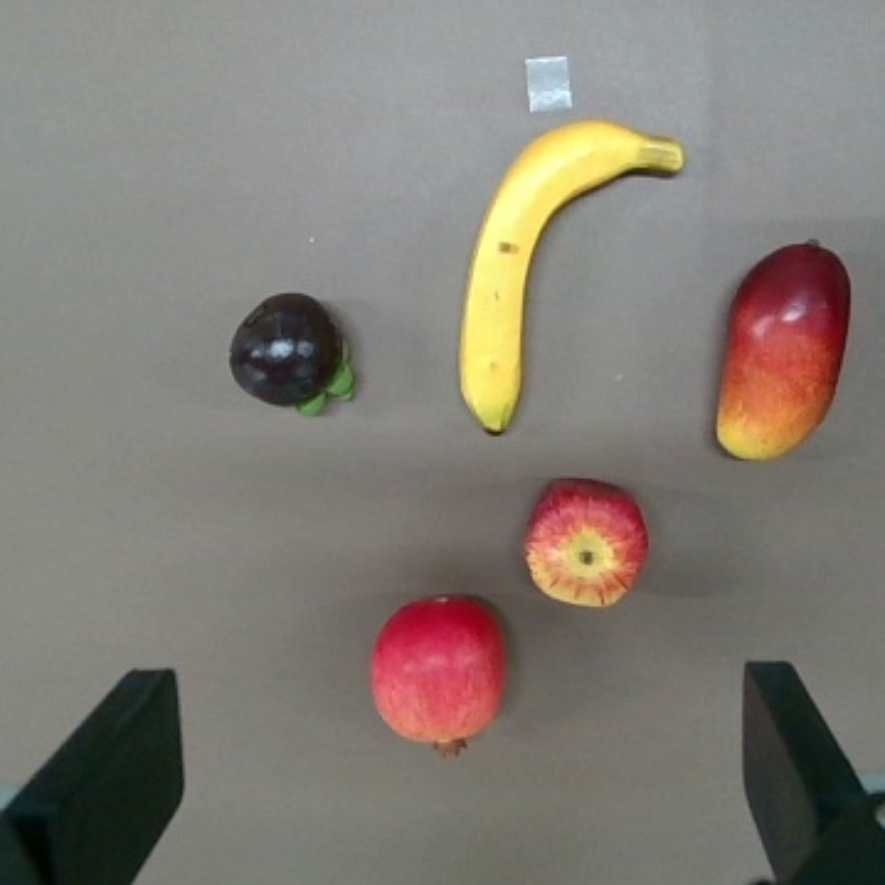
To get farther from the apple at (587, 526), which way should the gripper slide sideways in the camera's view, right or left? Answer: left
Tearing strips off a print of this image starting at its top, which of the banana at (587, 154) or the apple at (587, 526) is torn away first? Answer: the banana
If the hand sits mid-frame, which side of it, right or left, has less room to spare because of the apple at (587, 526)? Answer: right
